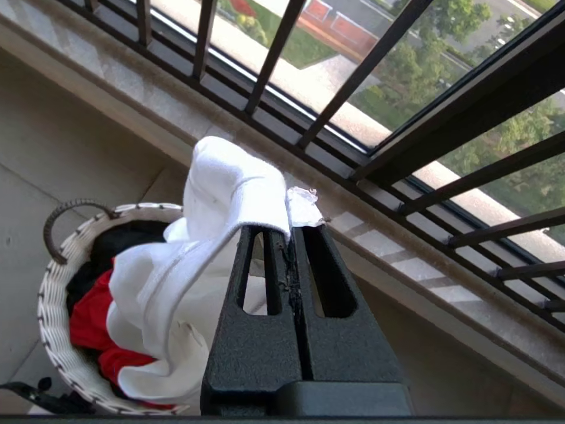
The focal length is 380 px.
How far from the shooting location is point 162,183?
1.055m

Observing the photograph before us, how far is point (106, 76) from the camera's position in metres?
0.828

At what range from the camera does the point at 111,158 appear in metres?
1.031

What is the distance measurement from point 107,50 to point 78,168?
0.341 m

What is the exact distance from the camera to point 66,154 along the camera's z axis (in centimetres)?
100.4

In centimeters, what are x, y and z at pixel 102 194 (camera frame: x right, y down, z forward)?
(-49.8, -4.8, 101.0)

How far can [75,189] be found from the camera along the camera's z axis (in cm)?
99.3

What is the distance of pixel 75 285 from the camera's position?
2.316ft

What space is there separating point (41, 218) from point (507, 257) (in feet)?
3.754

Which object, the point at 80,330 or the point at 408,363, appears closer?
the point at 80,330

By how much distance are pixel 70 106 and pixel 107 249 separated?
0.544 m

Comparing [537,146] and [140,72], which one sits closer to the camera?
[537,146]

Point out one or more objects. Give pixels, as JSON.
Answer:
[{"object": "basket", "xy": [57, 305]}]

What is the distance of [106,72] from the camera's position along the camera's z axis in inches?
32.70

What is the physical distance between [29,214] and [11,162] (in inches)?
6.10

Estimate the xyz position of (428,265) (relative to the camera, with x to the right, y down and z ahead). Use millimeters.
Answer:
(344, 128, 926)

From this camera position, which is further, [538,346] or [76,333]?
[538,346]

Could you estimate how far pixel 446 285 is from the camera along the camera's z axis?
0.925m
